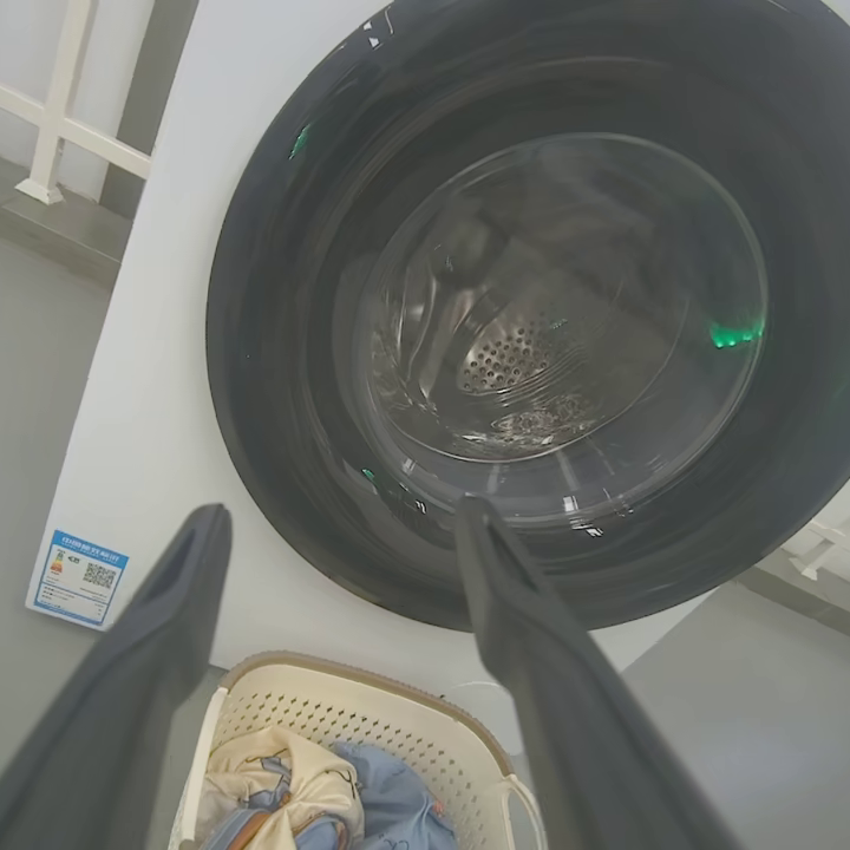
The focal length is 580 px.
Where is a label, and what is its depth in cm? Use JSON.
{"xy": [72, 592], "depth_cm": 53.4}
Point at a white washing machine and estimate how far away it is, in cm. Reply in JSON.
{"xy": [555, 243], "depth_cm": 40.2}
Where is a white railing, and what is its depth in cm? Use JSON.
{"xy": [46, 113], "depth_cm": 92.5}
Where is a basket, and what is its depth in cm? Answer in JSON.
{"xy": [308, 694], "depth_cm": 51.7}
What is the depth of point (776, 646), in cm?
124.8
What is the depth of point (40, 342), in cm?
87.9
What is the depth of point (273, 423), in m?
0.41
